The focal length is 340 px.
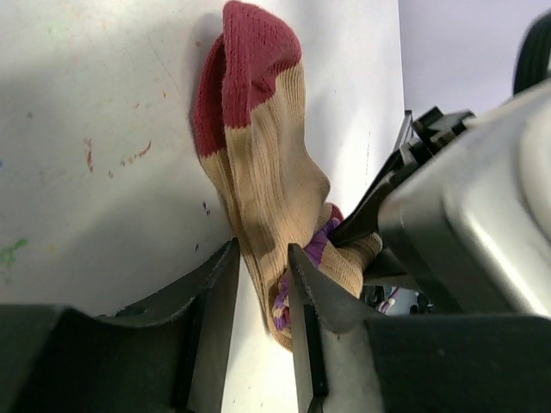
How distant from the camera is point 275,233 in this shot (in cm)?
15.8

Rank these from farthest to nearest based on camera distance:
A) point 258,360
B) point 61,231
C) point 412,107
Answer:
1. point 412,107
2. point 258,360
3. point 61,231

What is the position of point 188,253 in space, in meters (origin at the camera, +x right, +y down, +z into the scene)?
(-0.033, 0.017, 0.129)

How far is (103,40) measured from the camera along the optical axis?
9.4cm

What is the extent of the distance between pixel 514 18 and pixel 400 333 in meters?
0.580

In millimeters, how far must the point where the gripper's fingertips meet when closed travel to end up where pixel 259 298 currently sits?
38

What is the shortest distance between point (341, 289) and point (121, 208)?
7.0 centimetres

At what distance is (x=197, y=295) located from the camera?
0.085m

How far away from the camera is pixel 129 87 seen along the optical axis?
0.337 ft

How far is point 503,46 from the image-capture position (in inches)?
18.46

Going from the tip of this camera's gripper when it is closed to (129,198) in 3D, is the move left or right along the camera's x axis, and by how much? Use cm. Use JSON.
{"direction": "left", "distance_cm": 3.9}

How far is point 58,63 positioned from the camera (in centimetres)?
8.5

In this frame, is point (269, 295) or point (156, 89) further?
point (269, 295)

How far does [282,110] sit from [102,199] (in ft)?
0.295

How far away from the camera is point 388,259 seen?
192 mm

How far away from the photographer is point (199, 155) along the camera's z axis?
0.430 feet

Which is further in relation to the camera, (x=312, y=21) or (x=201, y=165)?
(x=312, y=21)

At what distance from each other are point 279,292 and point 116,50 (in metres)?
0.125

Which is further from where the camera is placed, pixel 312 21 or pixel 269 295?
pixel 312 21

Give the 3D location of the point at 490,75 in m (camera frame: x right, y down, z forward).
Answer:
(0.323, -0.200, 0.499)

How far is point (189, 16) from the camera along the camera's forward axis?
122 millimetres

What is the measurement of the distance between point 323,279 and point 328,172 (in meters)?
0.166

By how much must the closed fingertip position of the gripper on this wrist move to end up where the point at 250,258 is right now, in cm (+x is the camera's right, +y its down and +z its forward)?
(-0.5, 0.6, 1.0)

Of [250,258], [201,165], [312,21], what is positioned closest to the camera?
[201,165]

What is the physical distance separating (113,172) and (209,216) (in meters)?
0.047

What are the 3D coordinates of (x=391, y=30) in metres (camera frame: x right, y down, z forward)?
(0.148, -0.225, 0.422)

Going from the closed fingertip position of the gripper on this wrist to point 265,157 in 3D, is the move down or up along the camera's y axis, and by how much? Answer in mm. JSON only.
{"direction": "up", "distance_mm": 40}
